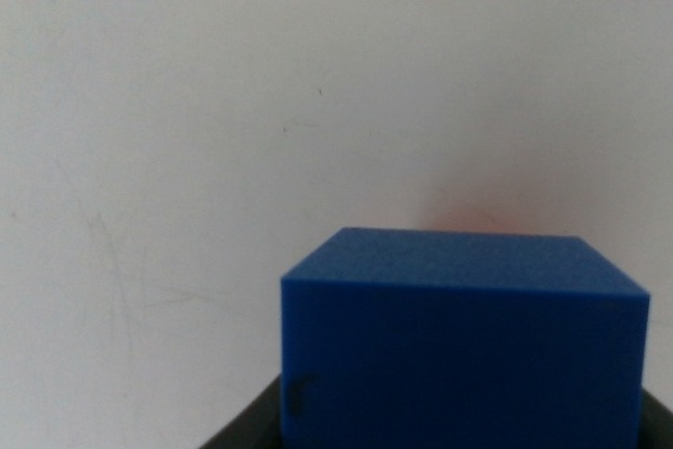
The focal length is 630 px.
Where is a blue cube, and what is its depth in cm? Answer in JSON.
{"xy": [460, 364], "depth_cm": 9.6}
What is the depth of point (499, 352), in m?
0.096
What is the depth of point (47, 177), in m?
0.232
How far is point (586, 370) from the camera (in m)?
0.096
